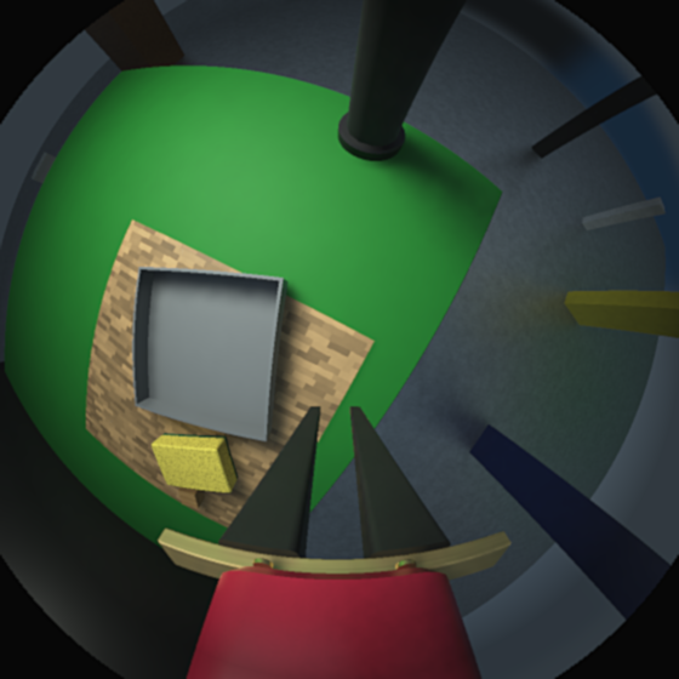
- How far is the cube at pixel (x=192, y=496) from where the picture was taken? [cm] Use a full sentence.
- Relative to the camera, the cube at pixel (x=192, y=496) sits at a depth of 27.6 centimetres.
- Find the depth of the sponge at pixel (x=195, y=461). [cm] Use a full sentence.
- The z-distance from the camera to the sponge at pixel (x=195, y=461) is 26.1 centimetres.
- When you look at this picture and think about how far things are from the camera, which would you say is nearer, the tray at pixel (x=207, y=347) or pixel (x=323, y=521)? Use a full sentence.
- Weighing the tray at pixel (x=207, y=347) against pixel (x=323, y=521) for camera distance, the nearer is the tray at pixel (x=207, y=347).
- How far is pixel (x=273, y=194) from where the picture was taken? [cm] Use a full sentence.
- From the look of it, pixel (x=273, y=194) is 26.6 centimetres from the camera.
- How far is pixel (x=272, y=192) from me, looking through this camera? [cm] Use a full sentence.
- The depth of pixel (x=272, y=192) is 26.6 centimetres.
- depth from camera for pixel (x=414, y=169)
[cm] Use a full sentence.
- From where the picture was taken, pixel (x=414, y=169) is about 27.1 centimetres away.
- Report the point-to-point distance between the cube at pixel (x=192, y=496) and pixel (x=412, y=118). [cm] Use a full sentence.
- The actual distance between the cube at pixel (x=192, y=496) and pixel (x=412, y=118) is close to 193.8 centimetres.
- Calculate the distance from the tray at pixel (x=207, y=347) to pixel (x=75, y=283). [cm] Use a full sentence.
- Measured in 3D, the distance from the tray at pixel (x=207, y=347) to pixel (x=75, y=283) is 32.4 centimetres.
